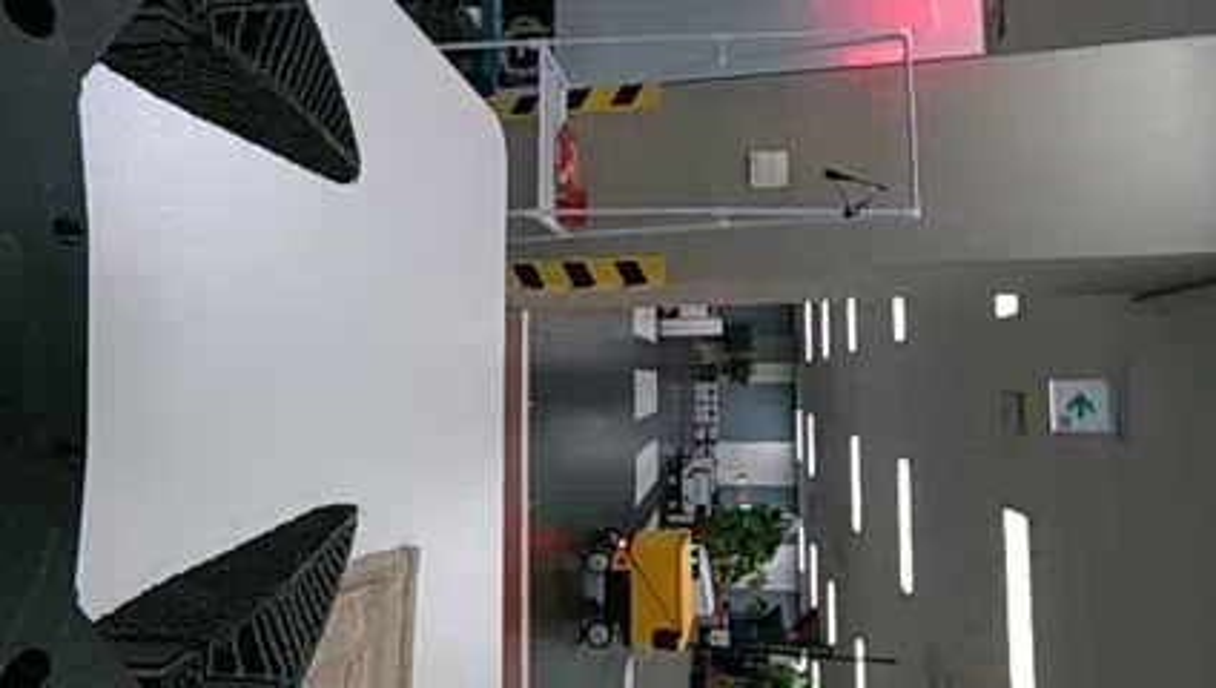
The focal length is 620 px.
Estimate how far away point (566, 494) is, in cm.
408.9
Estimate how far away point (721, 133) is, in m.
2.148
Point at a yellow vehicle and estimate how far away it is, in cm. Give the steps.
Pixel: (652, 566)
Edges: (646, 531), (646, 649)
Apparent size = 649 - 531 = 118 px
Actual size ≈ 77.1 cm
Depth = focal length × actual size / apparent size = 620 × 77.1 / 118 = 405.1 cm
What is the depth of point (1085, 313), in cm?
294.8
